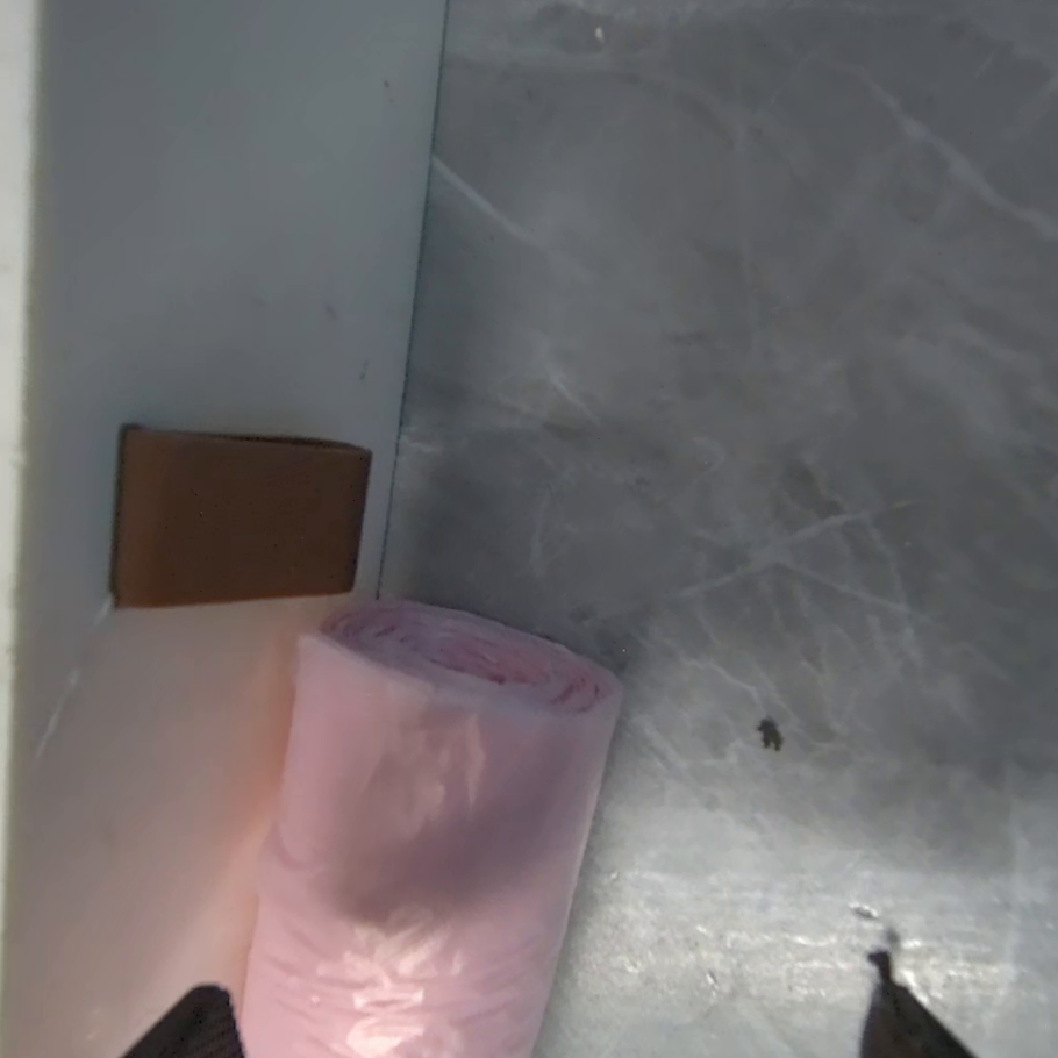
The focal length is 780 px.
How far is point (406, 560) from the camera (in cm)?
15.1
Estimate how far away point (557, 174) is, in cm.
13.2
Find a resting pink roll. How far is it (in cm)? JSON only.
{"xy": [454, 719], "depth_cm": 10.6}
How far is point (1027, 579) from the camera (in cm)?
11.8
